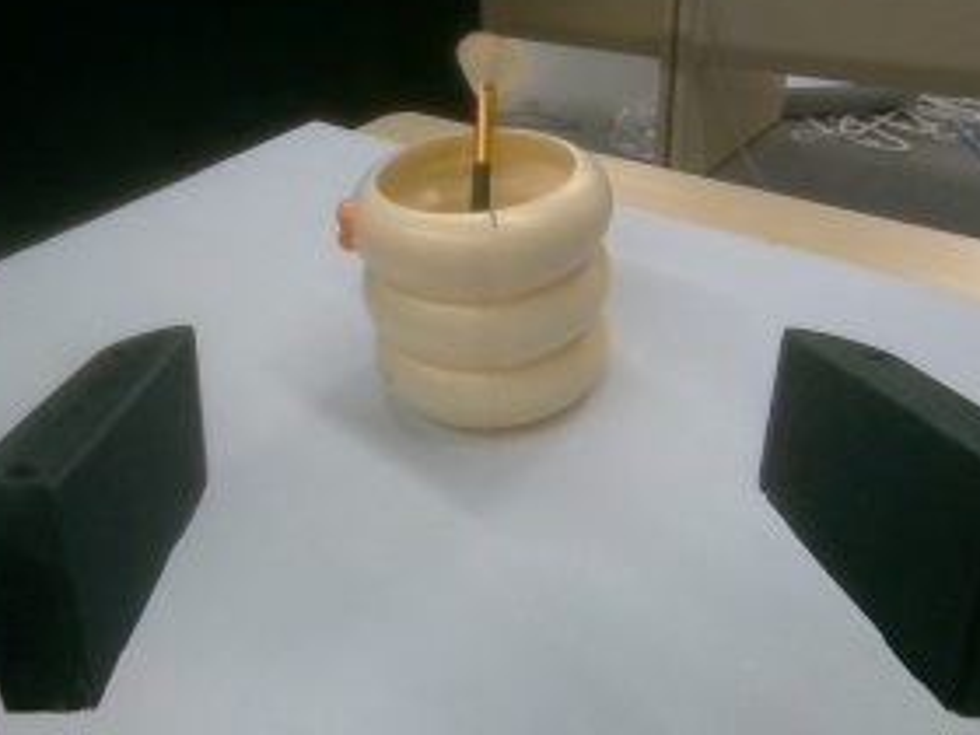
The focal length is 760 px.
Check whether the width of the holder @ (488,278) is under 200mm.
Yep
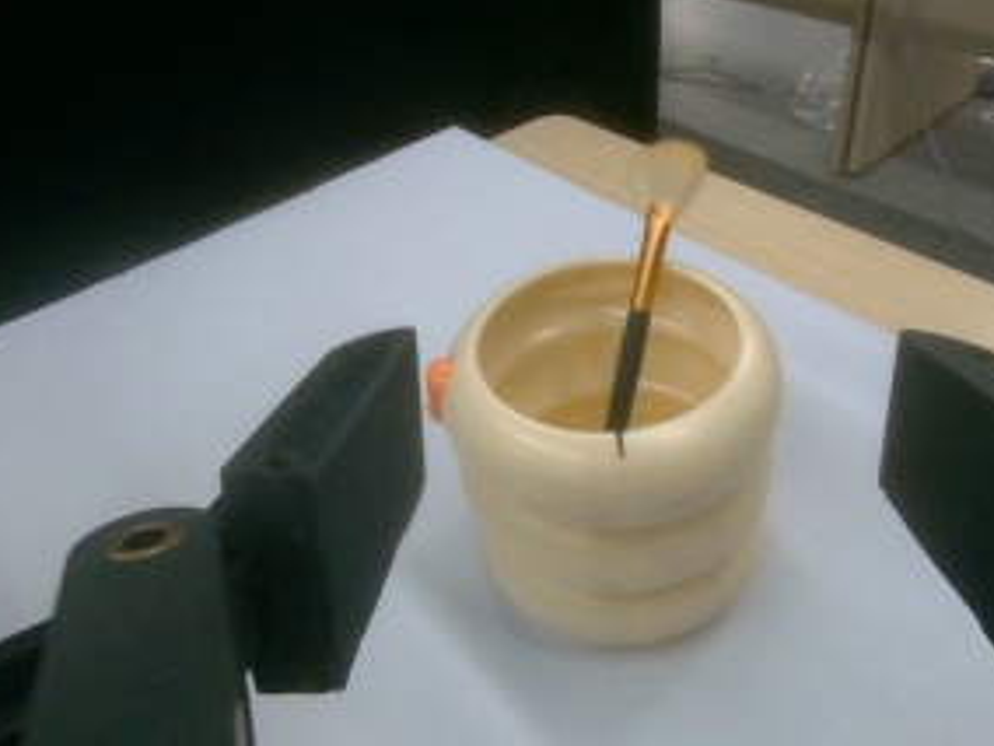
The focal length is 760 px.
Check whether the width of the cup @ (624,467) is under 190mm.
Yep
